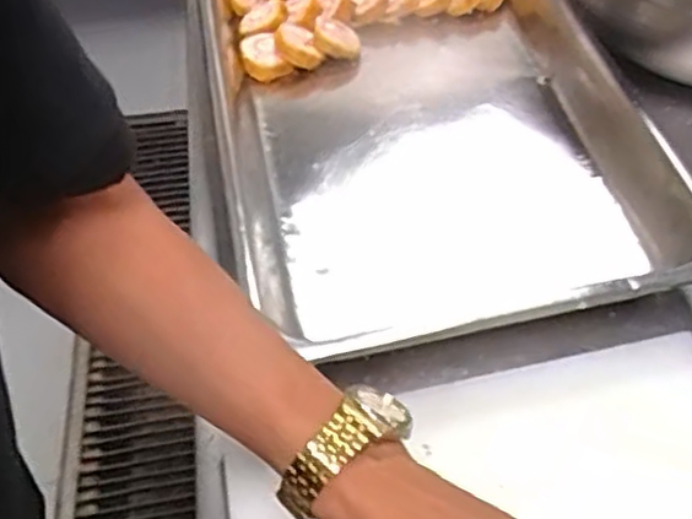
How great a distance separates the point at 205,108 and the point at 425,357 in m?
0.289

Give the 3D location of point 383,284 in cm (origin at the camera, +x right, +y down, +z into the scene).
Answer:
(4.8, 2.9, 103.0)

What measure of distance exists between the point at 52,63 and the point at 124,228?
3.98 inches

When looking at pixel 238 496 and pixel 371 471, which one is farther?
pixel 238 496

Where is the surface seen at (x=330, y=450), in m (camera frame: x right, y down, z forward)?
(-0.006, 0.088, 0.387)

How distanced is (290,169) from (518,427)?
0.303 m

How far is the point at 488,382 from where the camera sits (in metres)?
0.534

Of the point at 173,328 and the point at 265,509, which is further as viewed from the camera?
the point at 265,509

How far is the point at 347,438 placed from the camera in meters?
0.391

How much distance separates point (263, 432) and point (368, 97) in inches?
16.83

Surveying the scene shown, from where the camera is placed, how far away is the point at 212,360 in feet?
1.277

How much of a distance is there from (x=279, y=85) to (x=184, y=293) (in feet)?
1.317

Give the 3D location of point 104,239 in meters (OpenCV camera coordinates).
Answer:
(-0.114, -0.010, 0.396)

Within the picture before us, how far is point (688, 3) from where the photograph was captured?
0.599 meters

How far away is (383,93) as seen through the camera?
74.8 cm

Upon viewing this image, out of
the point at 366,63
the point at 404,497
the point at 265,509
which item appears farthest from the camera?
the point at 366,63

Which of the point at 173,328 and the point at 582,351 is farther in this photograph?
the point at 582,351

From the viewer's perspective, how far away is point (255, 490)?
0.488m

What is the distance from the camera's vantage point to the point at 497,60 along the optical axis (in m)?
0.788

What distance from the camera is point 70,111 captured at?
1.124 feet

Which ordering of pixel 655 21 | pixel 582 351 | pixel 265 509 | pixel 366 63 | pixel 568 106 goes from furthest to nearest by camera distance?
pixel 366 63, pixel 568 106, pixel 655 21, pixel 582 351, pixel 265 509

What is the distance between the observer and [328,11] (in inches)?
31.58
